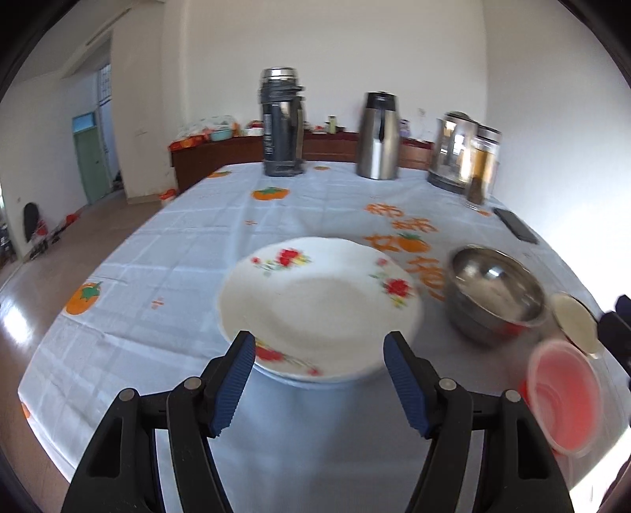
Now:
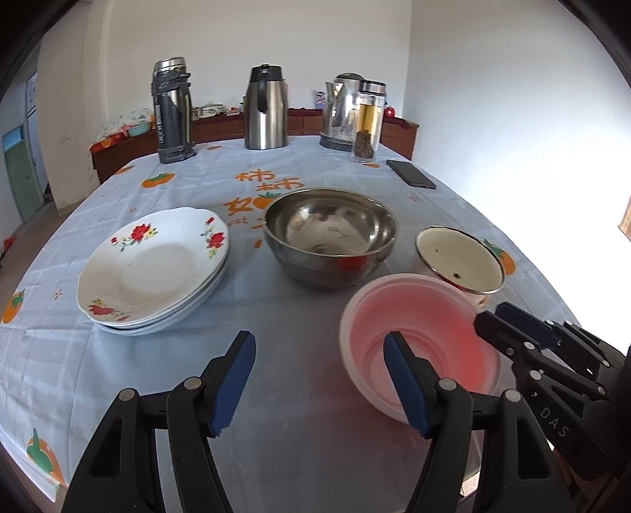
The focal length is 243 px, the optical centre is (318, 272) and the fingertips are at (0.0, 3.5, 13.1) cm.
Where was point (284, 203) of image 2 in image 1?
[457, 257]
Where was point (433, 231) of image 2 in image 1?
[560, 297]
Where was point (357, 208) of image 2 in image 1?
[512, 273]
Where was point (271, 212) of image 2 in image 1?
[453, 266]
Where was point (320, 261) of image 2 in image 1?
[498, 322]
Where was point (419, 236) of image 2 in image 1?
[555, 304]
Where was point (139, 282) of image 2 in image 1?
[299, 319]
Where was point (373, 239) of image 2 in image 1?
[529, 305]
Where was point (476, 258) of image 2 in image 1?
[584, 323]
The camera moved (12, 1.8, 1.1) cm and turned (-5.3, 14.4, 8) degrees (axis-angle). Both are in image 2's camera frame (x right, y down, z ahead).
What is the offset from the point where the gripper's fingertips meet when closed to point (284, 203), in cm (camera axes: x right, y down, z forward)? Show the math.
In image 1: (457, 257)
Lens distortion: too large to triangulate
Depth: about 25.1 cm
Right of the camera: about -3.6 cm
Down from the camera: about -7.4 cm
From the fingertips = (right, down, depth) - fingertips = (-3.6, -7.4, 25.1) - (0.0, 3.5, 13.1) = (-3.6, -10.9, 12.0) cm
Between the fingers? no
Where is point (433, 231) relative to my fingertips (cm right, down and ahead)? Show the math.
In image 1: (560, 297)
Lens distortion: too large to triangulate
Depth: about 24.8 cm
Right of the camera: about 12.9 cm
Down from the camera: about -4.6 cm
From the fingertips = (right, down, depth) - fingertips = (12.9, -4.6, 24.8) - (0.0, 3.5, 13.1) = (12.9, -8.1, 11.7) cm
Between the fingers? no
